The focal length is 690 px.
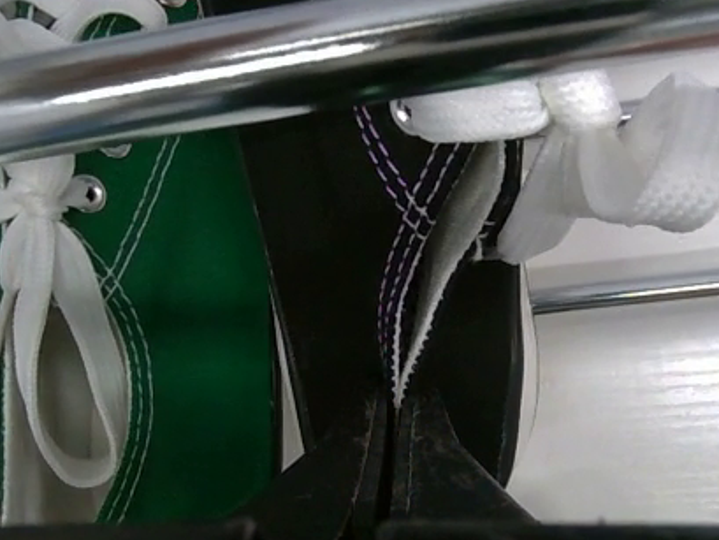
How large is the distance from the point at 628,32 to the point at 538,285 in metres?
0.19

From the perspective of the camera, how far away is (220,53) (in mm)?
69

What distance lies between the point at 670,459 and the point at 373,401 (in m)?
0.14

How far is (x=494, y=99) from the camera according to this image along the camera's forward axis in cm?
10.3

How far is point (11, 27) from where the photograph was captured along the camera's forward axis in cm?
17.0

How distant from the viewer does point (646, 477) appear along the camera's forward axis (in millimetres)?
219

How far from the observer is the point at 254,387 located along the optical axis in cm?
19.1

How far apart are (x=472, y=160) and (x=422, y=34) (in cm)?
5.7

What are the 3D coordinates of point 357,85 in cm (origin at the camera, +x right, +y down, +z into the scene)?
(0.0, -1.8, 6.8)

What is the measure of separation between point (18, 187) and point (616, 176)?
13.0 cm

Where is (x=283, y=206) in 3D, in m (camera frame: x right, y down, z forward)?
(-0.015, -0.012, 0.140)

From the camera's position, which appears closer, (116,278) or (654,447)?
(116,278)

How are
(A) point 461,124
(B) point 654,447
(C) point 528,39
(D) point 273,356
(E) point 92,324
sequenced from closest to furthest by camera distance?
1. (C) point 528,39
2. (A) point 461,124
3. (E) point 92,324
4. (D) point 273,356
5. (B) point 654,447

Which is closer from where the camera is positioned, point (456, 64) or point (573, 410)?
point (456, 64)

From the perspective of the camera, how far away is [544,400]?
23.3 cm

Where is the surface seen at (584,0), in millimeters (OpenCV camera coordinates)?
(20, -24, 61)

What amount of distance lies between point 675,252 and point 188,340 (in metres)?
0.16

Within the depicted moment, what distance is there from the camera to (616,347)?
0.757ft

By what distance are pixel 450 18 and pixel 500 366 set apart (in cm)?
8.9

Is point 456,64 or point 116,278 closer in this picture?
point 456,64

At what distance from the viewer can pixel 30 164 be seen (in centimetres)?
16.3

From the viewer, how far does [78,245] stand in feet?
0.55

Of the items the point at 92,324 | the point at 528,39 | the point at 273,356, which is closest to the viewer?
the point at 528,39
